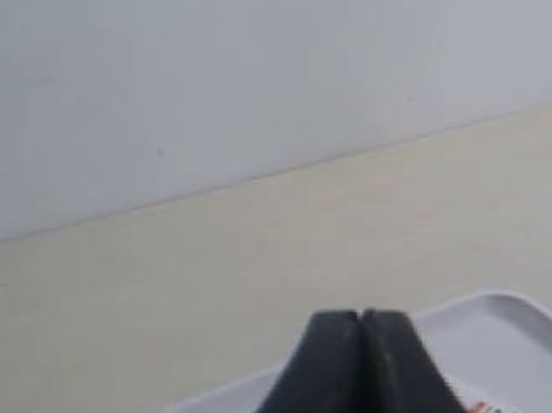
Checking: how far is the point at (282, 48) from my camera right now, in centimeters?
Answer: I'd estimate 71.0 cm.
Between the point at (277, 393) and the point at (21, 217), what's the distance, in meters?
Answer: roughly 0.613 m
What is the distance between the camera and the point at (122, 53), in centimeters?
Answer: Roughly 65.1 cm.
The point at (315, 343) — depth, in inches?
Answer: 4.1 in or so.
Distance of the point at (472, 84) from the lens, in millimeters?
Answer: Depth: 825 mm.
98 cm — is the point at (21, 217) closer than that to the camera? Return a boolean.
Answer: True
